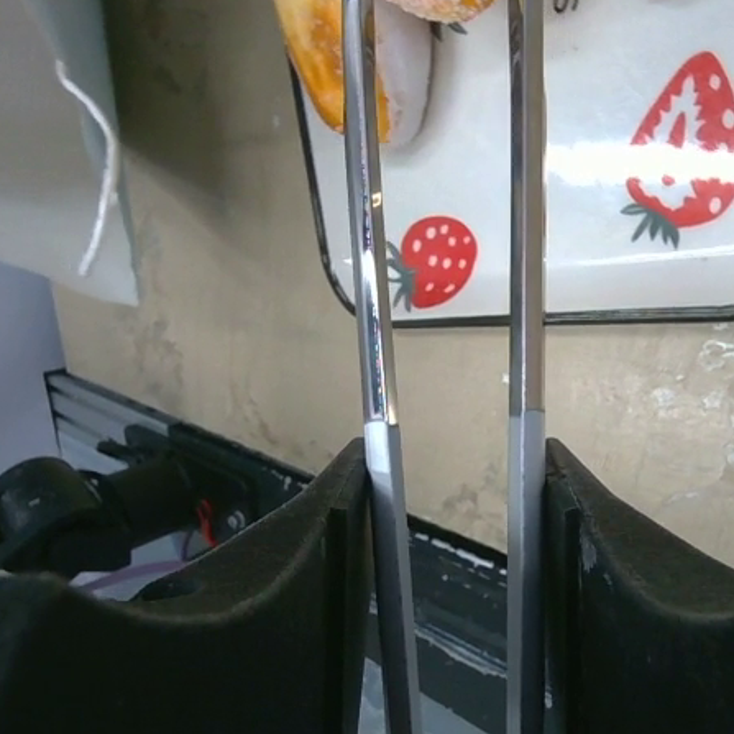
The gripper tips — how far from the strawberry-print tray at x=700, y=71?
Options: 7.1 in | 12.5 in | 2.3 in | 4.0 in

7.1 in

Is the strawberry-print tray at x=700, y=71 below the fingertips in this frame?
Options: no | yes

no

